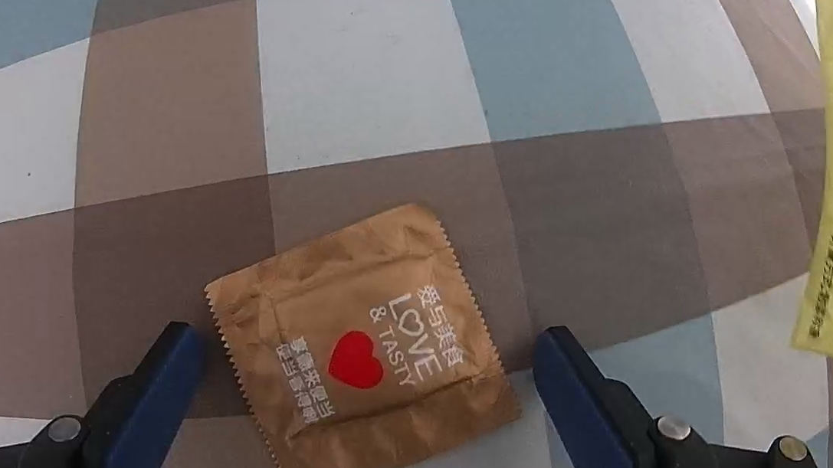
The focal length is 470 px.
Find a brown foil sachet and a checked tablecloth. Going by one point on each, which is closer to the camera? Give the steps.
Brown foil sachet: pixel (363, 351), depth ≈ 11.1 cm
Checked tablecloth: pixel (367, 56), depth ≈ 13.7 cm
Depths: 11.1 < 13.7
Closer: brown foil sachet
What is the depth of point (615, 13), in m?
0.14
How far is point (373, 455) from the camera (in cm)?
10.7
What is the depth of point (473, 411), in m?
0.11
